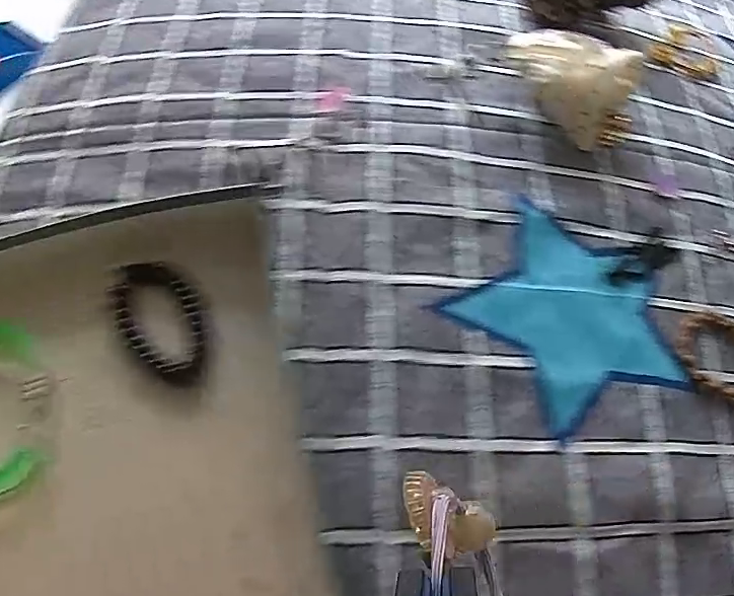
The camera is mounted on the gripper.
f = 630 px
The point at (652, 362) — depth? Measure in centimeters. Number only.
28.6
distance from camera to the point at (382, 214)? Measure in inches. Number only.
12.2
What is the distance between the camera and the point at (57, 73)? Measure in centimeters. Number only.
34.7
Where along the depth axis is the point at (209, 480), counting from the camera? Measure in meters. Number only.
0.241
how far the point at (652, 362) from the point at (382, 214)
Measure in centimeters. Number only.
15.2
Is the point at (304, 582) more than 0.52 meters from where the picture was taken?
nope
